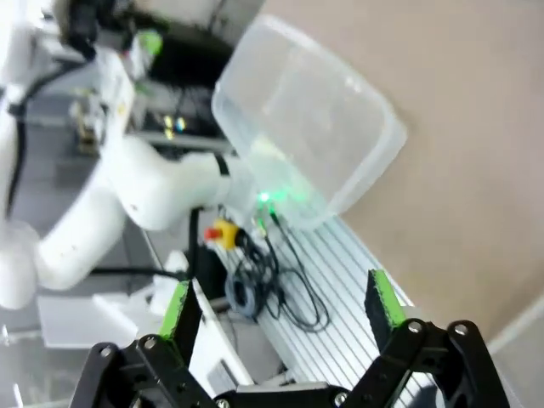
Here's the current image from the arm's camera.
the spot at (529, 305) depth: 0.272 meters
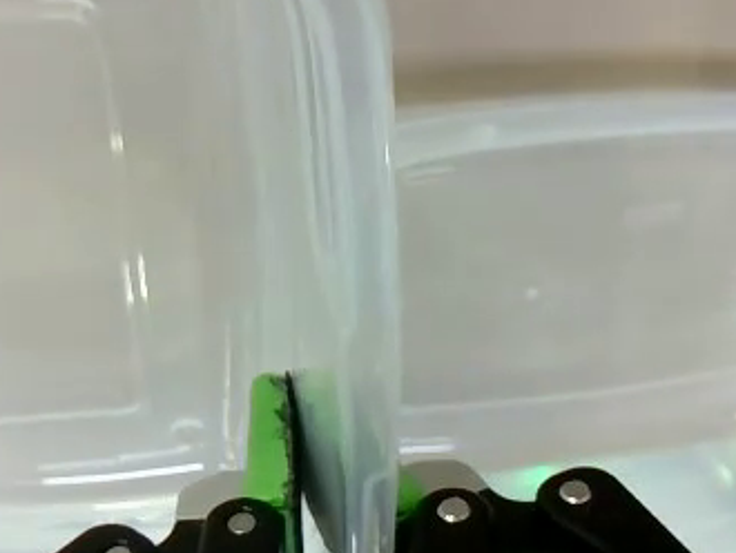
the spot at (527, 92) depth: 0.311 meters
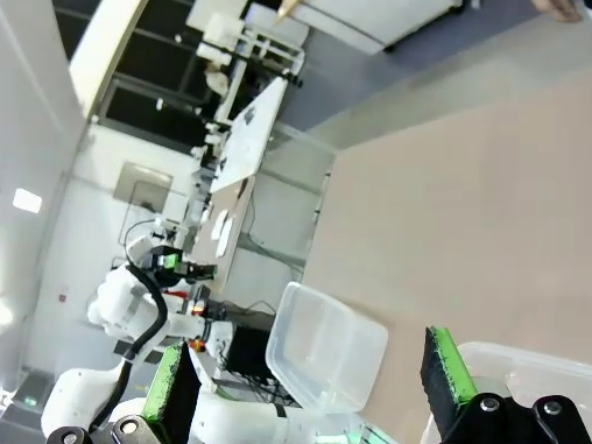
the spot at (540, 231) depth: 0.512 meters
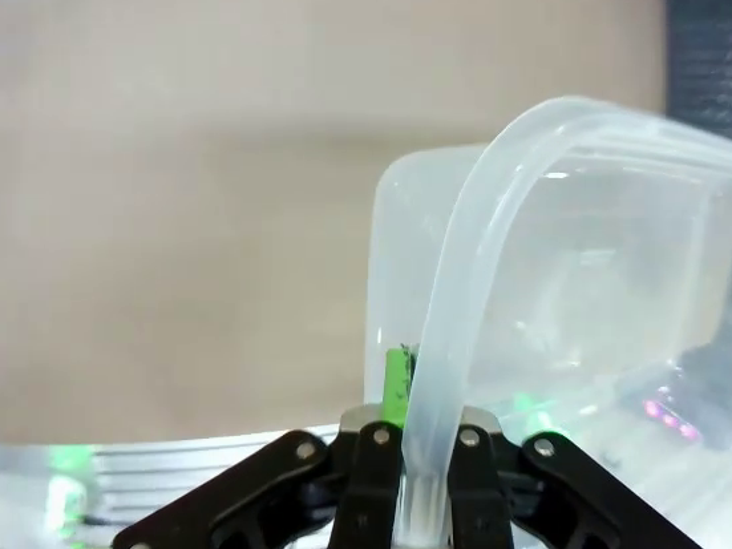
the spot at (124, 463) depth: 0.499 meters
